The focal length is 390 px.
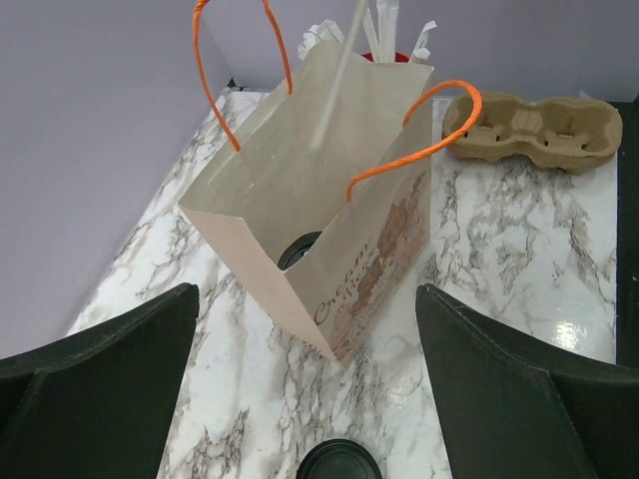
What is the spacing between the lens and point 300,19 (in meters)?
0.684

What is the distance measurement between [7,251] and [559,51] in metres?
0.828

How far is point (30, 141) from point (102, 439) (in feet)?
1.846

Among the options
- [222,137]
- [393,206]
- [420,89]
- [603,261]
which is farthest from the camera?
[222,137]

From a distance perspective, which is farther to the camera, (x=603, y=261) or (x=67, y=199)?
(x=67, y=199)

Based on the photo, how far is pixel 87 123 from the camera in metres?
0.569

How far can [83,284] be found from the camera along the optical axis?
613mm

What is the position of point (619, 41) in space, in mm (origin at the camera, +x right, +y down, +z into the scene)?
(418, -285, 545)

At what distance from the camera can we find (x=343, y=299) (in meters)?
0.349

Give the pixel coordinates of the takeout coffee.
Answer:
(300, 249)

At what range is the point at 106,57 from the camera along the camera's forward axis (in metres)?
0.578

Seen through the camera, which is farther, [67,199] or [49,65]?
[67,199]

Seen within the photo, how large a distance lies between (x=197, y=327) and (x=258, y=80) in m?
0.560

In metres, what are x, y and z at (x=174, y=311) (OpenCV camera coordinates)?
(-0.048, 0.022, 0.127)

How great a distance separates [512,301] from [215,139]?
0.586 m

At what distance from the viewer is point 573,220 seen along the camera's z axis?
502 millimetres

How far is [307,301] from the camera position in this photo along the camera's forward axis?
291 millimetres

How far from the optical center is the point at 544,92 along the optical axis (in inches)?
25.32
